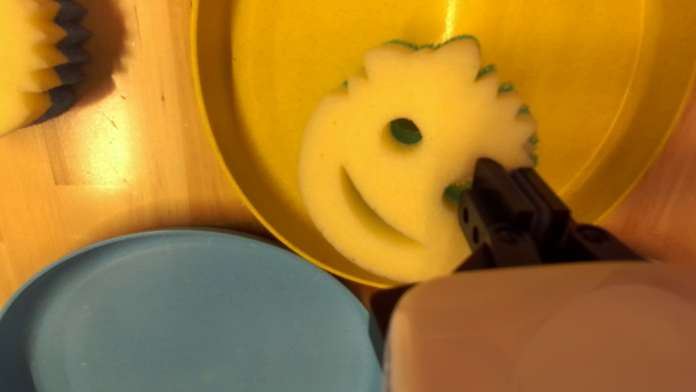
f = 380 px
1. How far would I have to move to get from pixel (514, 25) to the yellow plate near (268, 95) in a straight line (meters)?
0.135 meters
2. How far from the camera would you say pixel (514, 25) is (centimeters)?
20.2 centimeters
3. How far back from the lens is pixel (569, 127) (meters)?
0.227 meters
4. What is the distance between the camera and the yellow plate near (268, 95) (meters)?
0.202 meters
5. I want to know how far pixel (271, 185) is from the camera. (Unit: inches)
8.5 inches
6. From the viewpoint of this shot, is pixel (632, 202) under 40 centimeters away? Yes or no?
yes
